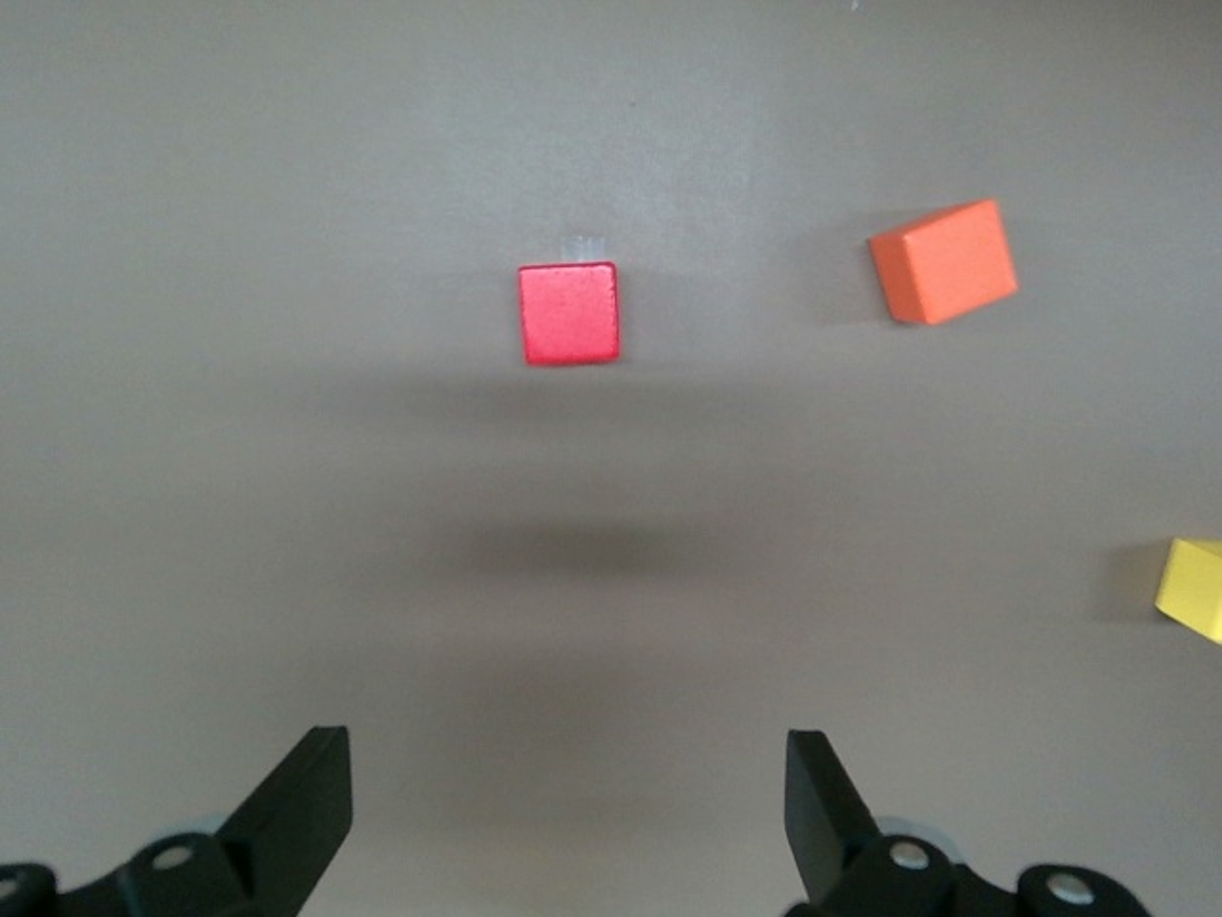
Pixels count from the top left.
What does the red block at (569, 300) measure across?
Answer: ~4.8 centimeters.
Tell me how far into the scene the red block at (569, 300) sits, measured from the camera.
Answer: ~37.4 centimeters.
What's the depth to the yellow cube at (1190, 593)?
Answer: ~45.7 centimeters.
